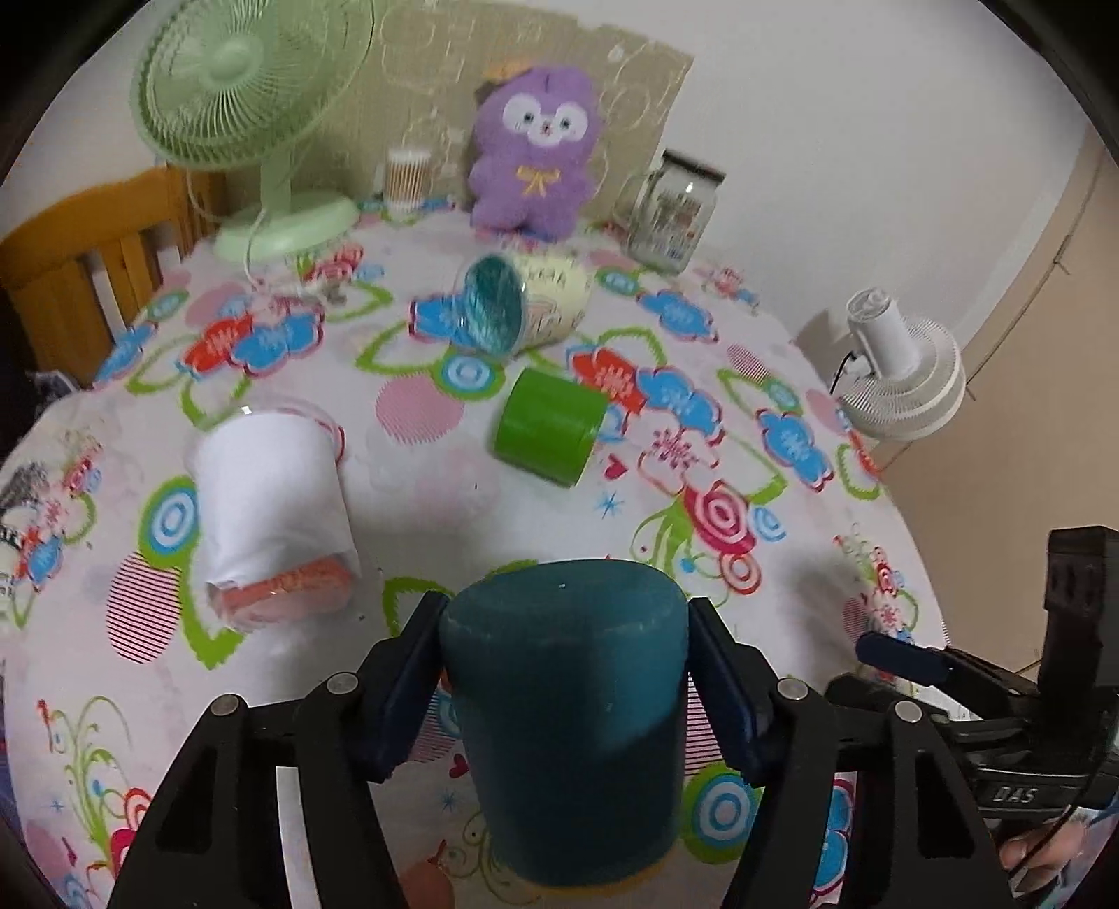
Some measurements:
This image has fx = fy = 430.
Does nudging the printed paper cup at 524,311 on its right side, as the camera sees it, move it farther or closer, relative to the white fan? farther
If a plate must go to the left of both the white fan and the green cup at 548,435 in the image, which one must it go beside, the green cup at 548,435 or the white fan? the green cup
With the photo rotated by two full turns, is the printed paper cup at 524,311 to the left or right of the white cup at 271,511? right
Suppose someone insists the purple plush toy is not farther from the camera than the green cup at 548,435. Are they right or wrong? wrong
If a function returns true when its first argument is nearer the camera, does `check(the dark teal cup at 566,726, the white fan)` return true? yes
If a plate must go to the right of both the purple plush toy and the white cup at 271,511 in the image, which one must it go beside, the purple plush toy or the white cup at 271,511? the purple plush toy
